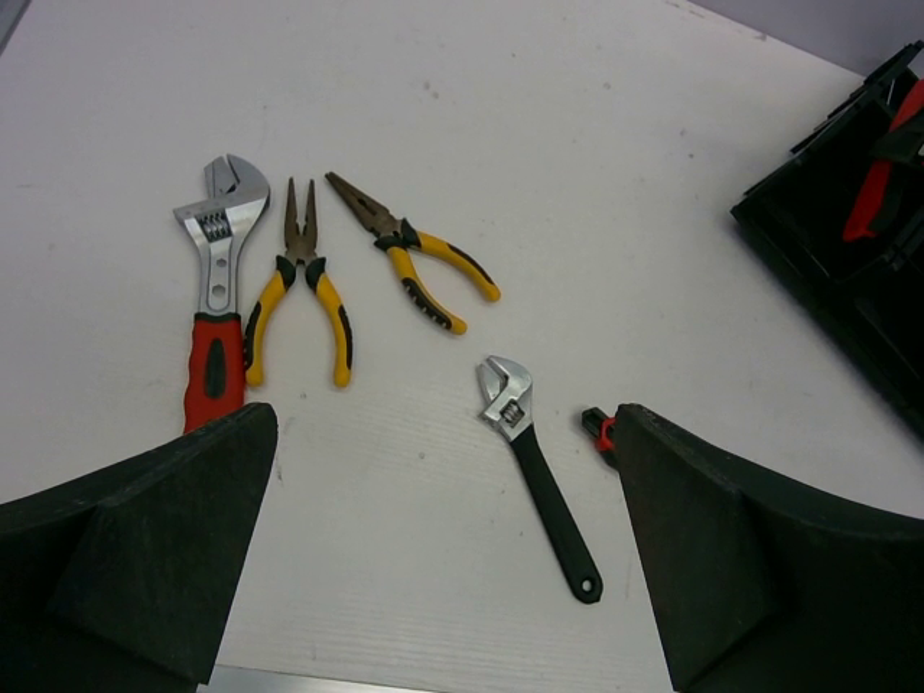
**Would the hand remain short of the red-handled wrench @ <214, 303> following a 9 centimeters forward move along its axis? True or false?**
True.

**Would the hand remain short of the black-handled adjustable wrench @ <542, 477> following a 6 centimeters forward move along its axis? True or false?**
True.

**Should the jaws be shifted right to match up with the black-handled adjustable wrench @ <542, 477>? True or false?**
True.

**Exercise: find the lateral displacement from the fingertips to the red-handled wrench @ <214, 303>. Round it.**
16 centimeters to the left, approximately.

